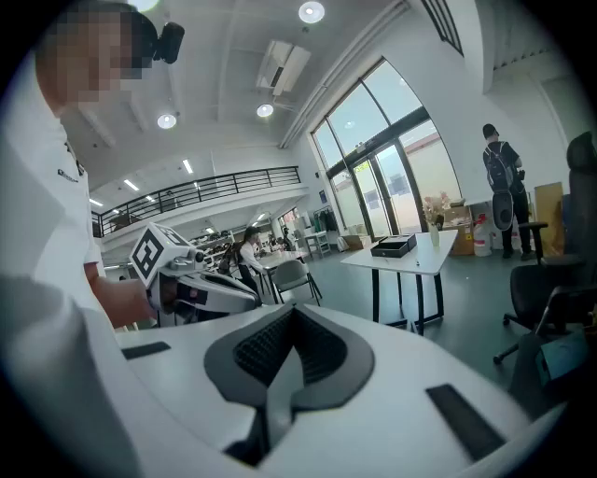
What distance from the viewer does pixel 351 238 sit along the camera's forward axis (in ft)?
13.54

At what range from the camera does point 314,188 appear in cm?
513.1

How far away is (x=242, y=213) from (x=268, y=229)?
4.160ft

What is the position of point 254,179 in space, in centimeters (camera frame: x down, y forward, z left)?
(-202.8, 472.4, 151.2)

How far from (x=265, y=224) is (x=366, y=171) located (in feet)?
13.74

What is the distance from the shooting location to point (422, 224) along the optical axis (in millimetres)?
2664

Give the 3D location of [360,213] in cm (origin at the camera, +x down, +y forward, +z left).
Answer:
(-72.6, 416.2, -200.2)

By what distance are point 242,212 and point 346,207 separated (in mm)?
3684

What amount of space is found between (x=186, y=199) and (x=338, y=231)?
17.112 ft

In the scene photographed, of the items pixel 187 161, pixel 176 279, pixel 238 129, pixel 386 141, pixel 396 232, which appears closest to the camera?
pixel 176 279

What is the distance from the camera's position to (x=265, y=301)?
246.2 centimetres

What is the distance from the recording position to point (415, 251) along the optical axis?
741mm

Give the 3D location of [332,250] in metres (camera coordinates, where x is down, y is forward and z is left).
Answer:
(0.494, 4.802, -1.251)

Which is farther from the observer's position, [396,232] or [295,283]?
[396,232]

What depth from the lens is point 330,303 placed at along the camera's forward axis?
1837 mm

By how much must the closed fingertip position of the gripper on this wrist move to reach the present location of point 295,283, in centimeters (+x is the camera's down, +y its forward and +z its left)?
(54.7, 164.5, 1.0)

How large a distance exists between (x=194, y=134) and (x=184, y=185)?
1998 millimetres

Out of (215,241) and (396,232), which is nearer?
(396,232)

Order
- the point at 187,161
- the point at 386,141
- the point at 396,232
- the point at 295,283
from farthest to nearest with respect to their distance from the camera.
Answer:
the point at 187,161 > the point at 396,232 > the point at 386,141 > the point at 295,283

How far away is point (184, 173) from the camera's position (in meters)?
3.77

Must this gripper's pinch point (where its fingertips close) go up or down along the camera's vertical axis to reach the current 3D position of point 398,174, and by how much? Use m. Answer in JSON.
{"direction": "up", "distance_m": 1.587}

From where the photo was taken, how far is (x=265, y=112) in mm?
3580

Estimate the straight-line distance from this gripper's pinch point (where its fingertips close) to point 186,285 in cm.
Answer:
13.6

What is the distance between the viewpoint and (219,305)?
15.3 centimetres

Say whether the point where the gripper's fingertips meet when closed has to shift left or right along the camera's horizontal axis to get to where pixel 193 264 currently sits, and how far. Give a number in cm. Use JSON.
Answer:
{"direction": "left", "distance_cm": 14.8}

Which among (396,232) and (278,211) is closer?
(396,232)

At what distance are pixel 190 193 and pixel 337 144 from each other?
5010 millimetres
